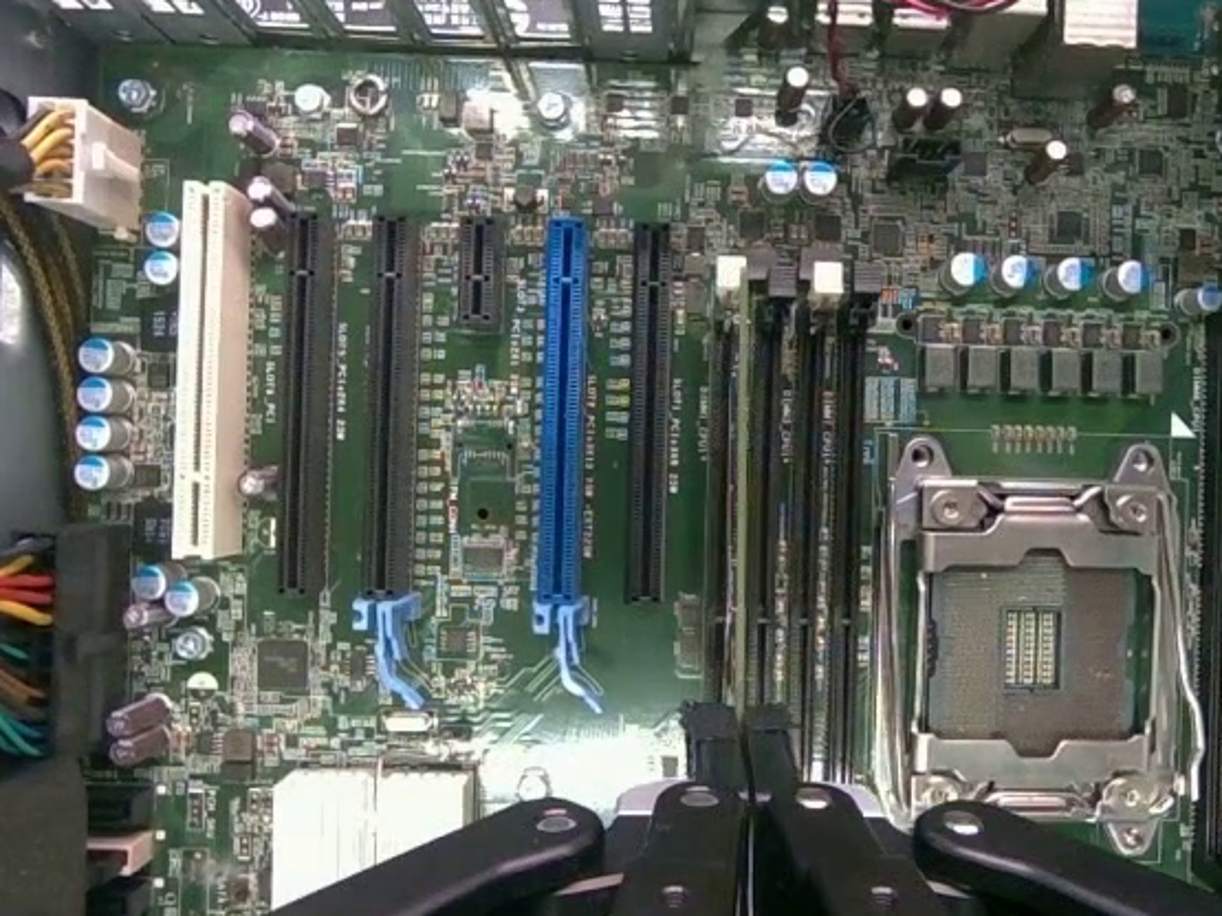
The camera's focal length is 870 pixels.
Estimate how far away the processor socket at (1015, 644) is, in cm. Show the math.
Physical span ≈ 7.7 cm
Edge pixels: (878, 639), (1186, 651)
Span in the image = √((1186 − 878)² + (651 − 639)²) = 308 px
Distance from the camera = focal length × physical span ÷ span in the image = 870 × 7.7 ÷ 308 = 21.8 cm
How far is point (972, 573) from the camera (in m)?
0.211
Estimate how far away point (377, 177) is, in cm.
21.0
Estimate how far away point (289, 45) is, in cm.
20.8
